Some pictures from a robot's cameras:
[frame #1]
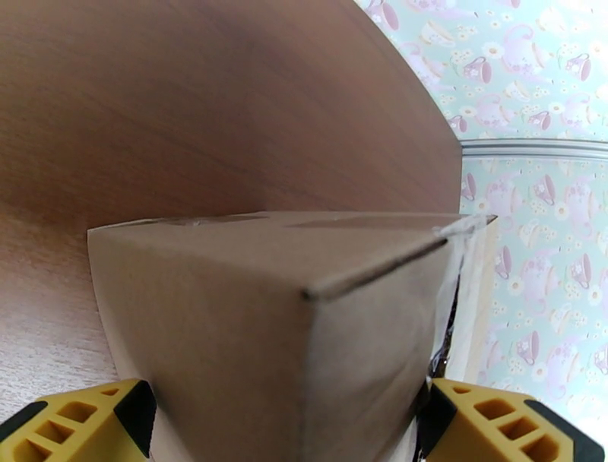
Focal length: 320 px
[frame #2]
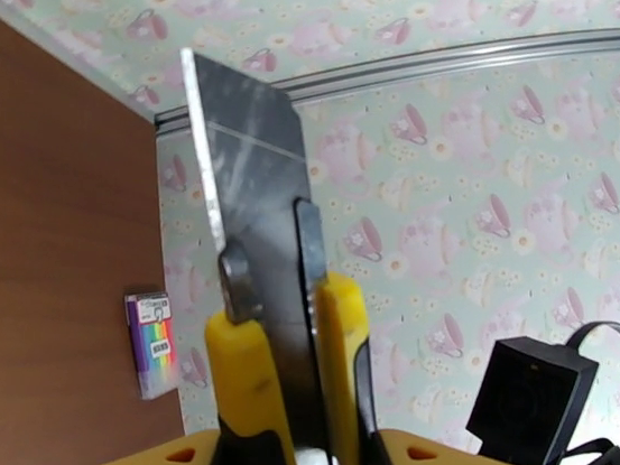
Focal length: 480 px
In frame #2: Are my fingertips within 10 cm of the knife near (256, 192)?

yes

